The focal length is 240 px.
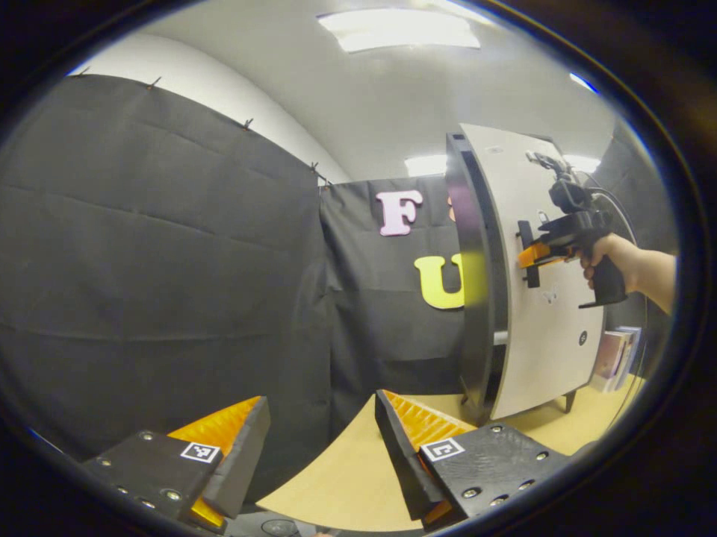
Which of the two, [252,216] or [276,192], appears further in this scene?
[276,192]

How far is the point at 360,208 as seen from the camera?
5.155ft

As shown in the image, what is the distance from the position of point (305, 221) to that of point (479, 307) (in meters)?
1.105

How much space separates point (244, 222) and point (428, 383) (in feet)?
4.221

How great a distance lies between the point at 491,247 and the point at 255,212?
940 millimetres

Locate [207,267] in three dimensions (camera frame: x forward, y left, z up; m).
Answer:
(0.705, 0.519, 0.006)

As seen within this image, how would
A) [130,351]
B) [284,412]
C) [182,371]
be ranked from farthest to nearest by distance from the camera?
[284,412]
[182,371]
[130,351]

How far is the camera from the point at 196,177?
2.215 ft

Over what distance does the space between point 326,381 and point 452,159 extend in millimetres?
1330

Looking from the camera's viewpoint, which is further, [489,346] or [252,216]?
[252,216]

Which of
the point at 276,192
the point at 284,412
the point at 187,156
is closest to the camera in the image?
the point at 187,156

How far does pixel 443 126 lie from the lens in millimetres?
2509

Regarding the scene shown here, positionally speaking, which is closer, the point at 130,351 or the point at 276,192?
the point at 130,351

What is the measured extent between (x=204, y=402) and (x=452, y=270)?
4.622ft

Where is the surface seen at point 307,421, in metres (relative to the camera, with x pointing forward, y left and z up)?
(1.004, 0.225, -0.922)

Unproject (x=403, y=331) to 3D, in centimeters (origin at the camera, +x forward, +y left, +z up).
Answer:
(124.1, -25.5, -38.3)

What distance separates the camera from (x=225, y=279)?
2.542 feet

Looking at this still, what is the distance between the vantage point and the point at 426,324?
1.236 meters

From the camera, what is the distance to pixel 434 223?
1466 mm

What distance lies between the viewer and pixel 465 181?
58.6 cm

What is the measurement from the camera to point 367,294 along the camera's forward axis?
1.336 meters

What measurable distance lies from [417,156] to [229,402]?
4.002m

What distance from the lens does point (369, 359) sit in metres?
1.222
